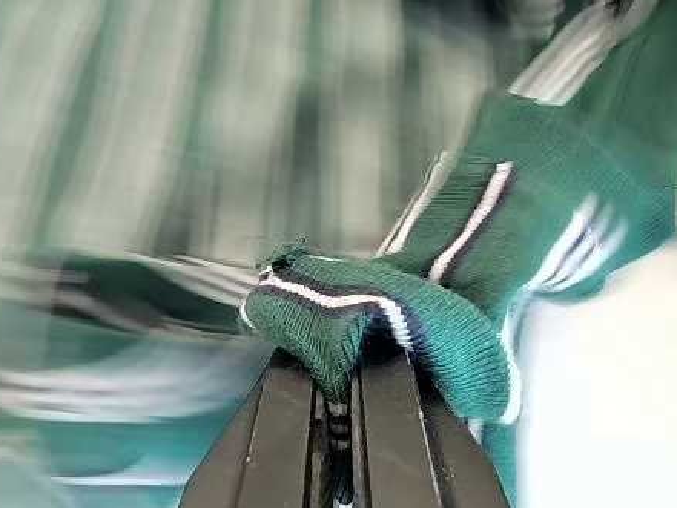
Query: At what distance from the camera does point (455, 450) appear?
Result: 2.4 in
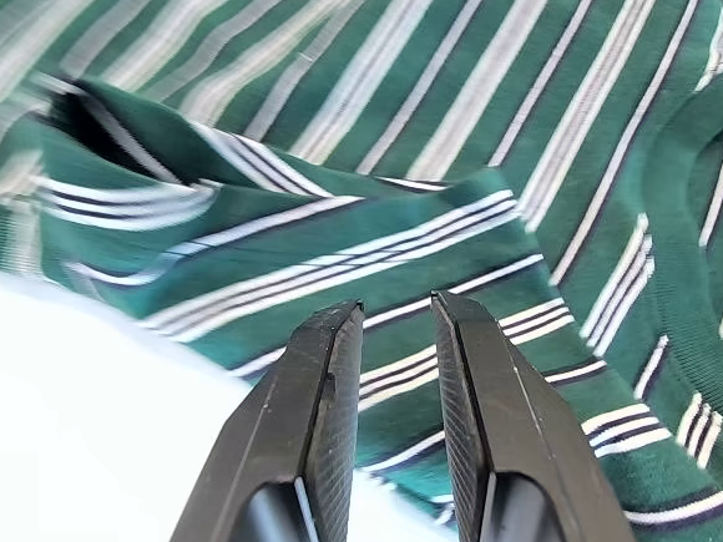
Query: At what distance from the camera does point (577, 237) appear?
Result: 6.6 in
